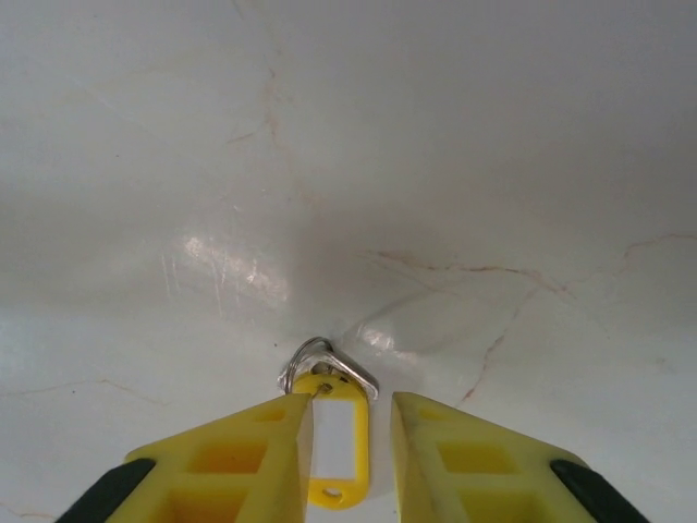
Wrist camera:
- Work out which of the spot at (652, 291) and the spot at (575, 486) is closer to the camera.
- The spot at (575, 486)
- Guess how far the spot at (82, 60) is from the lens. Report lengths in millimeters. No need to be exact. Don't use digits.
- Ninety-three millimetres
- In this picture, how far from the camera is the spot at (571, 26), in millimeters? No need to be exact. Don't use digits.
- Eighty millimetres
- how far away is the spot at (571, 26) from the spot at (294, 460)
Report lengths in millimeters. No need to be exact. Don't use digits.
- Ninety-two millimetres
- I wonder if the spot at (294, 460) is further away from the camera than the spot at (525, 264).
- No
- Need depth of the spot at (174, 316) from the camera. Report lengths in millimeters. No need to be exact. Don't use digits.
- One hundred thirteen millimetres
